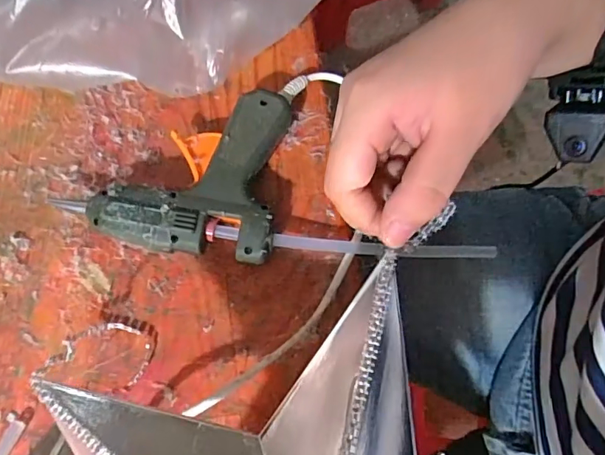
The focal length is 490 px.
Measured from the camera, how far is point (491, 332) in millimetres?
414

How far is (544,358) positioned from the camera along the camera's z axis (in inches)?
12.41

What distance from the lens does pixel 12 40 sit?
237 mm

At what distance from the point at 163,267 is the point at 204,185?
5.9 centimetres

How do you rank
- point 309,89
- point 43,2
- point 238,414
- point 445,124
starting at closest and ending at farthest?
point 445,124
point 43,2
point 238,414
point 309,89

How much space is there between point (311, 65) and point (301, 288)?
0.16m

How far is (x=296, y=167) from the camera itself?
323mm

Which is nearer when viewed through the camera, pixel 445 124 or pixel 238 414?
pixel 445 124

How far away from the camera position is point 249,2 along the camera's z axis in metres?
0.29

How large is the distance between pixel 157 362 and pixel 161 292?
0.136 feet

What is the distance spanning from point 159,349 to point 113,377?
0.096 ft

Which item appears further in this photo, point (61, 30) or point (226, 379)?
point (226, 379)

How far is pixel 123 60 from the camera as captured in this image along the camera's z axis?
253 millimetres

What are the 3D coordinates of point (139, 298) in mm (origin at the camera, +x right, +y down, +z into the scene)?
(-100, 43, 299)

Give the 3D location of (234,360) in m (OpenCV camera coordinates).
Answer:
(-0.041, 0.079, 0.289)

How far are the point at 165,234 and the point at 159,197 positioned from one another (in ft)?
0.08

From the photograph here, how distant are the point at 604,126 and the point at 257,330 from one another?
22.2 centimetres

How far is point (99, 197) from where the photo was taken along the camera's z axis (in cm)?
28.9

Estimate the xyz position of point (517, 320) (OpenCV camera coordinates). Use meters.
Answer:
(0.180, 0.078, 0.408)

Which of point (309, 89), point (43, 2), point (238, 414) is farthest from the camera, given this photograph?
point (309, 89)

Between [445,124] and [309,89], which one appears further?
[309,89]

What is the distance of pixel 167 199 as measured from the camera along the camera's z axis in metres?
0.29

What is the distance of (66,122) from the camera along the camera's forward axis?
13.03 inches
